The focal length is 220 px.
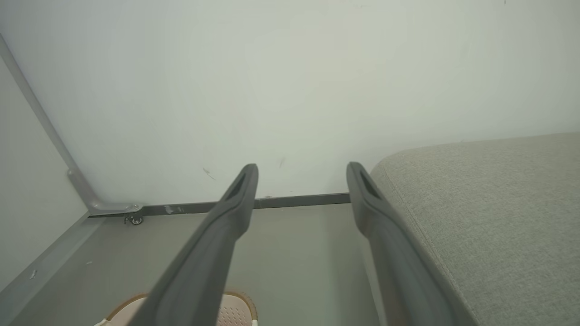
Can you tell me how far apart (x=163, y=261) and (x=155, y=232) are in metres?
0.17

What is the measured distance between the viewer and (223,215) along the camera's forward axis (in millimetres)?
82

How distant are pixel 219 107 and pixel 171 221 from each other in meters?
0.50

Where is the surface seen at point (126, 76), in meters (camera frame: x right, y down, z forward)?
(-0.483, -0.299, 0.642)

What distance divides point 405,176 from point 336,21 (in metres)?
0.43

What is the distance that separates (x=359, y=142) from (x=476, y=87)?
0.34 metres

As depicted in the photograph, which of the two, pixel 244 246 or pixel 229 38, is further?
pixel 244 246

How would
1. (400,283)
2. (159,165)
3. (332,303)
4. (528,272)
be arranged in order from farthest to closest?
(159,165)
(332,303)
(528,272)
(400,283)

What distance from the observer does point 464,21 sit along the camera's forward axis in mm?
525

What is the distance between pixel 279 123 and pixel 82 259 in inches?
32.65

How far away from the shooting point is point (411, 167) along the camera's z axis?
0.39 metres

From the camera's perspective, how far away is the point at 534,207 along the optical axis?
10.08 inches

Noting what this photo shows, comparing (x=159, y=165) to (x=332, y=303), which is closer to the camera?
(x=332, y=303)

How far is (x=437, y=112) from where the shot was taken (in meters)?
0.65

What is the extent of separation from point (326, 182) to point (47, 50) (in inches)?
37.10

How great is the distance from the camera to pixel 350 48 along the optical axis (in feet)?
1.90

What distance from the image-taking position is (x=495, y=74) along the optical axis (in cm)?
58.3

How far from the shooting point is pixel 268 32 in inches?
22.38

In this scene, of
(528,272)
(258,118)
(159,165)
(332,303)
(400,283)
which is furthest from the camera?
(159,165)

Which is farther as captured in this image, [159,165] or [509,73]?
[159,165]

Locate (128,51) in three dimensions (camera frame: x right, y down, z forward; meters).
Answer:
(-0.452, -0.353, 0.607)

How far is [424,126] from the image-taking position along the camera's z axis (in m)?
0.68

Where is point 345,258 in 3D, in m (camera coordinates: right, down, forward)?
(0.161, 0.237, 0.664)
